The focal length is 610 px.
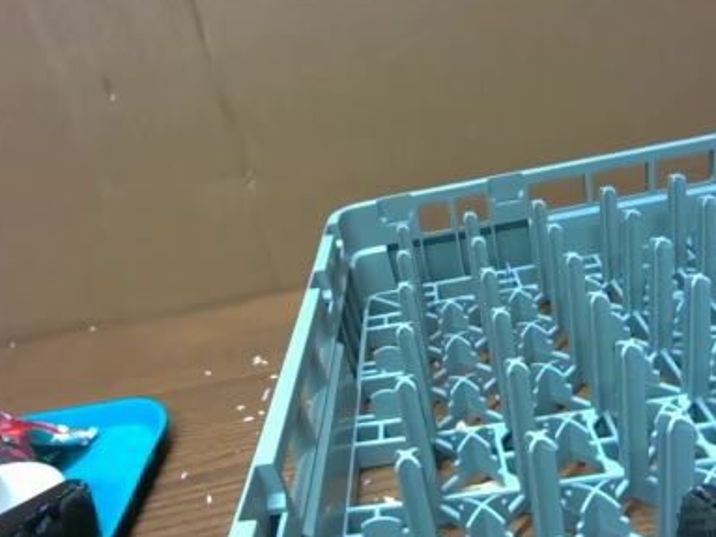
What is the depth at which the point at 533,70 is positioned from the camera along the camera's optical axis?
547 mm

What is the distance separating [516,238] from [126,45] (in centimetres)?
38.5

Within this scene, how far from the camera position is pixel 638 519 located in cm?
28.9

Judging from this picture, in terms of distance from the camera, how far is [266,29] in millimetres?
544

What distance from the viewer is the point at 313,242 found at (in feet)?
2.055

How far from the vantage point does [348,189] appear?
60.2 centimetres

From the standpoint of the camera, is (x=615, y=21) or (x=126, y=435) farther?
(x=615, y=21)

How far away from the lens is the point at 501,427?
353 millimetres

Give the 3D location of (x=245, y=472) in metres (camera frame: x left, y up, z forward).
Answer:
(0.073, -0.133, 0.395)

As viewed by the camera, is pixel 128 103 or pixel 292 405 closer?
pixel 292 405

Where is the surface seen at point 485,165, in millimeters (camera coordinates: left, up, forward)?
(-123, 99, 585)

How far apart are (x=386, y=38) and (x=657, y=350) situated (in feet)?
1.135

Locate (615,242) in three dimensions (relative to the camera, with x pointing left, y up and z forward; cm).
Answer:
(-20.8, 2.1, 47.9)

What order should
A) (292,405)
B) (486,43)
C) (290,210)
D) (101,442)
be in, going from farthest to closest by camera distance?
(290,210)
(486,43)
(101,442)
(292,405)

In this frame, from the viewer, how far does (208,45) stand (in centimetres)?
55.2

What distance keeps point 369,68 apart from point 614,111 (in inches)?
9.05

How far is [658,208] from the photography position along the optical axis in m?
0.494

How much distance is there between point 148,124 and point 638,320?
1.517 ft

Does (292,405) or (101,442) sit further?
(101,442)

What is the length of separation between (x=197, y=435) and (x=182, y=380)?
90mm

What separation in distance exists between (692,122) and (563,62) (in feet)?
0.452

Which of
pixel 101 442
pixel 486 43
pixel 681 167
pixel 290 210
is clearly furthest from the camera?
pixel 290 210

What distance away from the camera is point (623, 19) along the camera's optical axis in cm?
52.6
